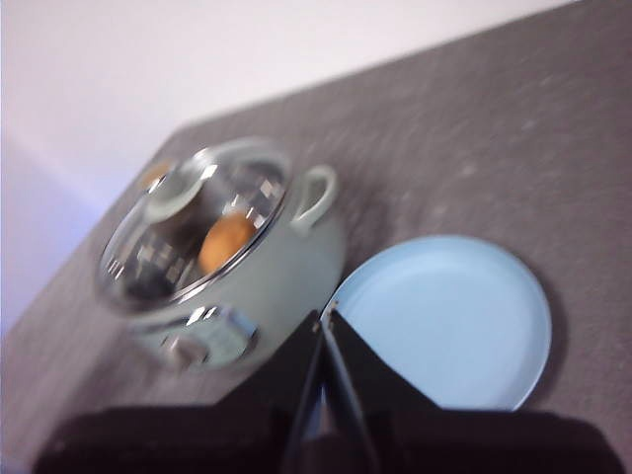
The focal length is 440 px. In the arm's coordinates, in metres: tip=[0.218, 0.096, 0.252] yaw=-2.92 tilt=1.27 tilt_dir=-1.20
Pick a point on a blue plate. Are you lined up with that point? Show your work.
Blue plate: pixel (450, 310)
Where the gripper would land if it went straight down: below the image
Gap right in the image ≈ 0.020 m
Gap up in the image ≈ 0.175 m
Image right, in the arm's axes = (cos(yaw), sin(yaw)) = (cos(-2.92), sin(-2.92)) = (-0.976, -0.220)
Image up, in the arm's axes = (-sin(yaw), cos(yaw)) = (0.220, -0.976)
Move = gap right × image right + gap up × image up = 0.020 × (-0.976, -0.220) + 0.175 × (0.220, -0.976) = (0.019, -0.175) m
Goal = tip + move = (0.218, 0.096) + (0.019, -0.175) = (0.237, -0.079) m
Distance to move = √(0.019² + (-0.175)²) = 0.176 m
Lined up (within 0.02 m)? 0.176 ≥ 0.02, so no
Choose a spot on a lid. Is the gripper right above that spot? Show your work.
Lid: pixel (152, 267)
Where the gripper would land if it went straight down: below the image
Gap right in the image ≈ -0.280 m
Gap up in the image ≈ 0.276 m
Image right, in the arm's axes = (cos(yaw), sin(yaw)) = (cos(-2.92), sin(-2.92)) = (-0.976, -0.220)
Image up, in the arm's axes = (-sin(yaw), cos(yaw)) = (0.220, -0.976)
Move = gap right × image right + gap up × image up = -0.280 × (-0.976, -0.220) + 0.276 × (0.220, -0.976) = (0.334, -0.208) m
Goal = tip + move = (0.218, 0.096) + (0.334, -0.208) = (0.552, -0.112) m
Distance to move = √(0.334² + (-0.208)²) = 0.393 m
Lined up (within 0.02 m)? 0.393 ≥ 0.02, so no
